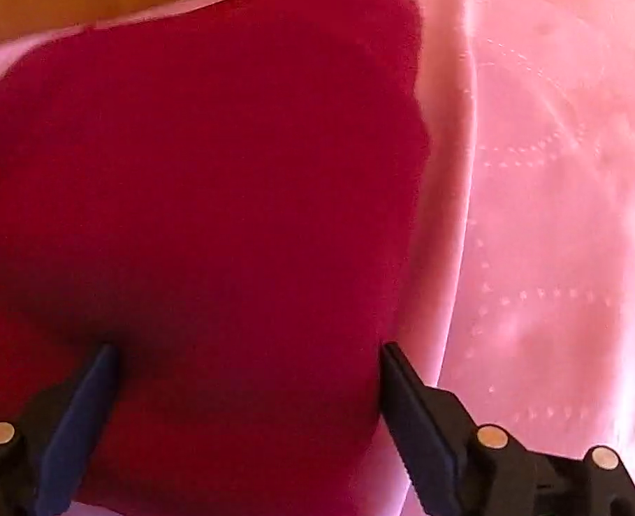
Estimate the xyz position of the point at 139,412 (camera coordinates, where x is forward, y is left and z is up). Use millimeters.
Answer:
(89, 40, -36)

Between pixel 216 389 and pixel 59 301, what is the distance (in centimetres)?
4.8

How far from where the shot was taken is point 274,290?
0.098m

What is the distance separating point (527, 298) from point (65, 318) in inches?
5.55

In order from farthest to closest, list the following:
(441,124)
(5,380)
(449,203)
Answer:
(441,124)
(449,203)
(5,380)

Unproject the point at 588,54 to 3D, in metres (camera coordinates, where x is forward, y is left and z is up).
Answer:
(0.252, -0.213, 0.146)

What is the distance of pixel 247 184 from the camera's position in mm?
110

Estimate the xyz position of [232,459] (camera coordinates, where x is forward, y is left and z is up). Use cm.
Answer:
(8.5, 1.7, -4.4)

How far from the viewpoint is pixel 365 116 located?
12.9 cm

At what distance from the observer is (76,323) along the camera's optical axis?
0.319 feet

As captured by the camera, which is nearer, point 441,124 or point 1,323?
point 1,323

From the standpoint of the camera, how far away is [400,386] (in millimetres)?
93

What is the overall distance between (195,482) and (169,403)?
1.9 centimetres

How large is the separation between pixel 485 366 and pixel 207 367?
0.081m

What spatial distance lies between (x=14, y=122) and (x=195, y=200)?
4.01 inches

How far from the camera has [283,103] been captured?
0.409 ft

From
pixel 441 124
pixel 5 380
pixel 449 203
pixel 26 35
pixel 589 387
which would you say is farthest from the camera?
pixel 26 35

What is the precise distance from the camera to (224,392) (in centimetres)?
9.1

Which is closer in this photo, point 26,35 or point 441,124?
point 441,124

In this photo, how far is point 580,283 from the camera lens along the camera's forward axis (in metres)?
0.136

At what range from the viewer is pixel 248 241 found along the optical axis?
102 mm

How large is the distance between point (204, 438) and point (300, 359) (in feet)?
0.091
